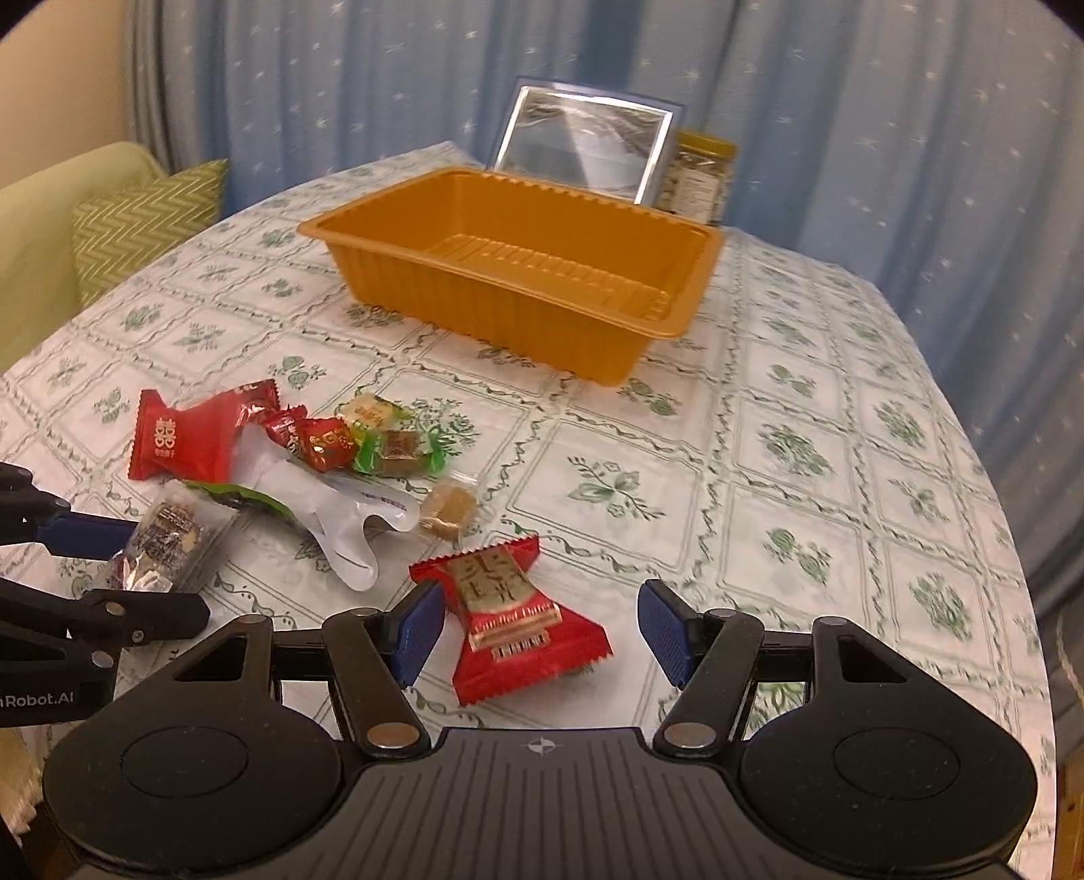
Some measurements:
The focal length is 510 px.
To slip past the green cushion seen at (x=160, y=212) without contact, should the gripper travel along the left or right part of the frame?
right

Is the strip of image to the left of the green cushion seen at (x=160, y=212) wider than the strip to its right?
no

